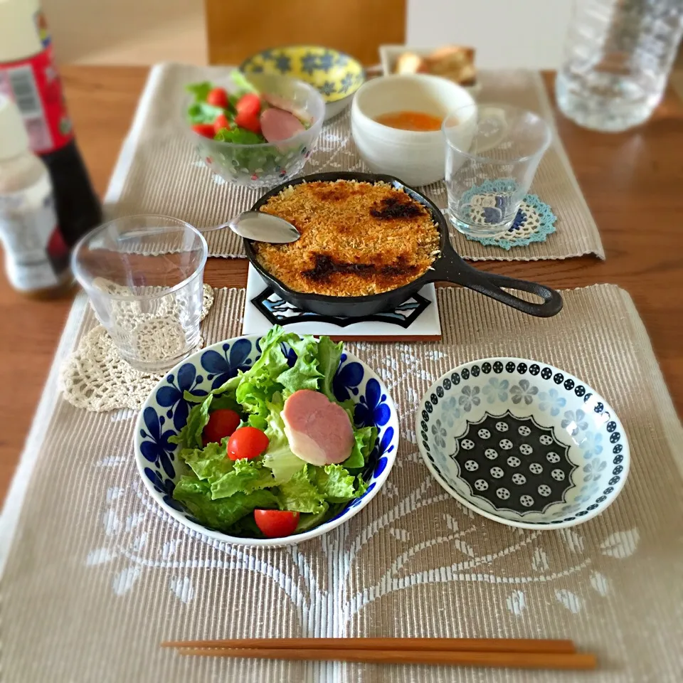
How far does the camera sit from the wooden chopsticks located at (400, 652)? approx. 0.533 m
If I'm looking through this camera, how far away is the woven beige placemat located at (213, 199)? approx. 0.807 m
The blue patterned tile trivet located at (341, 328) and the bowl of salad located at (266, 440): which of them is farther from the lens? the blue patterned tile trivet
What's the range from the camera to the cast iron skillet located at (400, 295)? approx. 0.671 m
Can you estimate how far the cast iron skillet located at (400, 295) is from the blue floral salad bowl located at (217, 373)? approx. 0.143 m
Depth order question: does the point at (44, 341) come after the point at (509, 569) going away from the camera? yes
